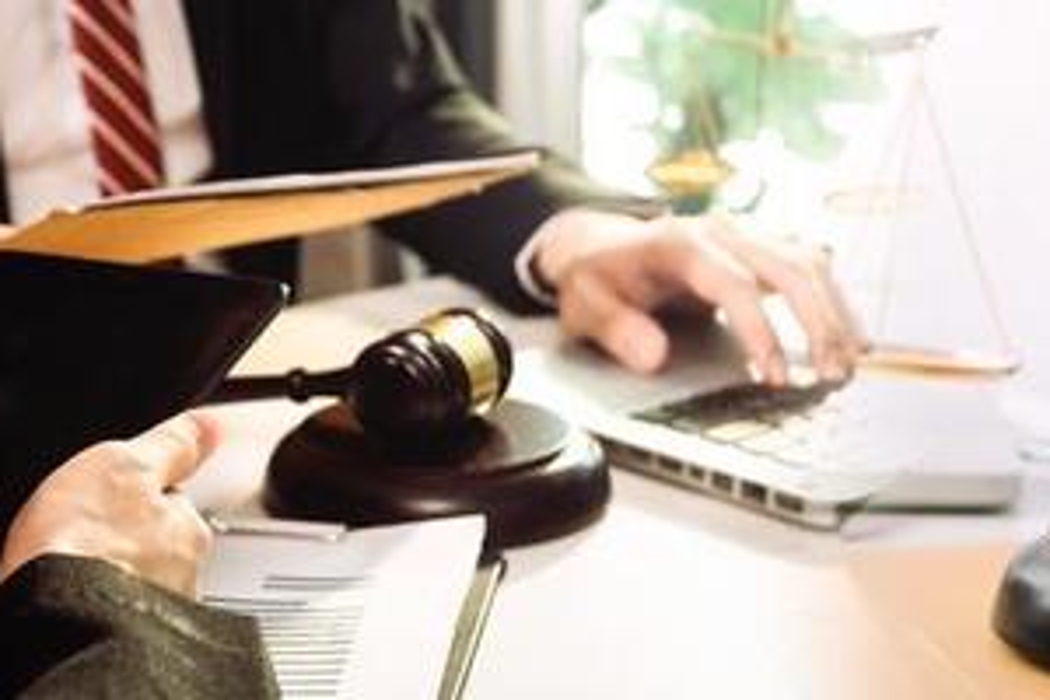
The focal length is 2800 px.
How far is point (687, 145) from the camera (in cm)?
175.9
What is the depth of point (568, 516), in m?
1.407
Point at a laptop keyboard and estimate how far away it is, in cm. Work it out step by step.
Location: (792, 428)
Edge pixels: (642, 411), (915, 446)
Span in the image = sqrt((915 - 642)**2 + (446 - 411)**2) = 275 px
True span ~ 15.1 cm
Distance from the camera = focal length * true span / span in the image = 2800 * 15.1 / 275 = 153.7 cm
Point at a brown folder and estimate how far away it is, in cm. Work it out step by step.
Location: (253, 211)
Edge pixels: (1, 246), (533, 169)
Span in the image = sqrt((533 - 1)**2 + (246 - 169)**2) = 538 px
True span ~ 26.2 cm
Distance from the camera = focal length * true span / span in the image = 2800 * 26.2 / 538 = 136.4 cm
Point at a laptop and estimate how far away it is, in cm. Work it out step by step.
Location: (785, 432)
Edge pixels: (516, 386), (1020, 470)
Span in the image = sqrt((1020 - 516)**2 + (470 - 386)**2) = 511 px
True span ~ 28.0 cm
Distance from the camera = focal length * true span / span in the image = 2800 * 28.0 / 511 = 153.4 cm
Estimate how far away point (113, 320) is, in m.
1.297
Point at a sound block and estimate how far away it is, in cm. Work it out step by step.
Location: (446, 474)
Edge pixels: (267, 470), (607, 477)
Span in the image = sqrt((607 - 267)**2 + (477 - 470)**2) = 340 px
True span ~ 17.0 cm
Distance from the camera = focal length * true span / span in the image = 2800 * 17.0 / 340 = 140.0 cm
